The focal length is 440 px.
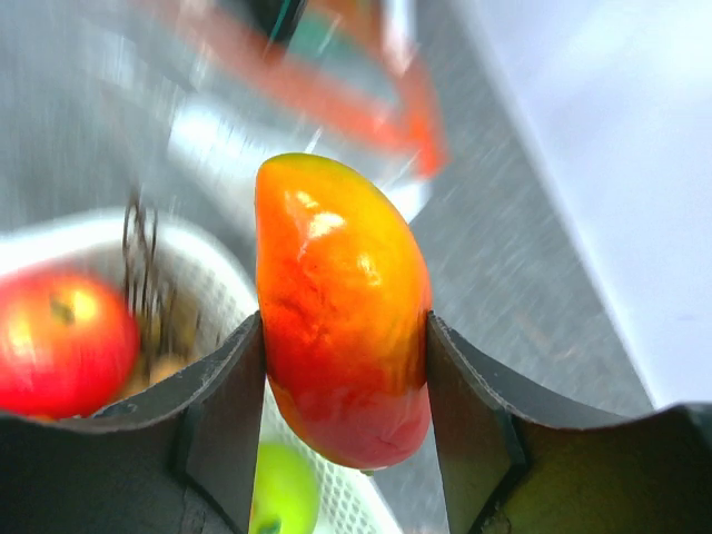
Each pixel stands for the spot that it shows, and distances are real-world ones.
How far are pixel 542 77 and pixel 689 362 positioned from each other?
418 mm

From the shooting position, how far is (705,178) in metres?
0.475

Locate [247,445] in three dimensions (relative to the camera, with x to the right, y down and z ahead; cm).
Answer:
(-2.7, 4.4, 10.8)

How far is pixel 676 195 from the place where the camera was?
19.76 inches

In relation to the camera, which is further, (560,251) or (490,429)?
(560,251)

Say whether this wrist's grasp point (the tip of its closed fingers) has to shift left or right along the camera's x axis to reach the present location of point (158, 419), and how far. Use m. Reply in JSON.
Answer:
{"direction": "left", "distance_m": 0.027}

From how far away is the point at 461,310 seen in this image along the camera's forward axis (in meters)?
0.484

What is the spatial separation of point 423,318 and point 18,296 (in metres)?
0.215

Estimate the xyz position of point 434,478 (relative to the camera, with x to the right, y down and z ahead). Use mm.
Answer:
(77, 203, 416)

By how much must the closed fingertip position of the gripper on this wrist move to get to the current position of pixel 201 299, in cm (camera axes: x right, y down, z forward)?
(-10.1, 0.1, 14.6)

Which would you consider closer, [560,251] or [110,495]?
[110,495]

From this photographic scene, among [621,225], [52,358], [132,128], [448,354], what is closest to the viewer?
[448,354]

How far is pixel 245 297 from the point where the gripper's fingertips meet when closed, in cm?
15.5

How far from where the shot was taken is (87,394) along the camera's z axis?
22.7cm

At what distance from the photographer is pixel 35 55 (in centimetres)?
35.0

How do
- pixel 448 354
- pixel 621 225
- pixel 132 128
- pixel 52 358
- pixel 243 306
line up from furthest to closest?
pixel 621 225
pixel 132 128
pixel 243 306
pixel 52 358
pixel 448 354

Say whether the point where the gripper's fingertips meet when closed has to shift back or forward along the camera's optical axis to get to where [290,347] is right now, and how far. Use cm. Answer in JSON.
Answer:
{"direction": "back", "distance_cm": 2.0}

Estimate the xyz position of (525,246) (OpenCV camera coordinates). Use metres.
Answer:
(0.222, -0.028, 0.562)

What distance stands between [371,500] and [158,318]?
0.186 meters

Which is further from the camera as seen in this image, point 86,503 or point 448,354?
point 448,354

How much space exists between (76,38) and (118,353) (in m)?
0.295

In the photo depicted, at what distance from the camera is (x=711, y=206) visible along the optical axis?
0.482 metres

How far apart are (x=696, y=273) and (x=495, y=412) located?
1.932ft

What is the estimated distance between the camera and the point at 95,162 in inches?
13.77

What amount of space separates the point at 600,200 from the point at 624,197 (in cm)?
3.0

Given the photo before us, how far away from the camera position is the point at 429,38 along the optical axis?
1.910ft

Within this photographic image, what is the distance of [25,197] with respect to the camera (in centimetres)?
32.1
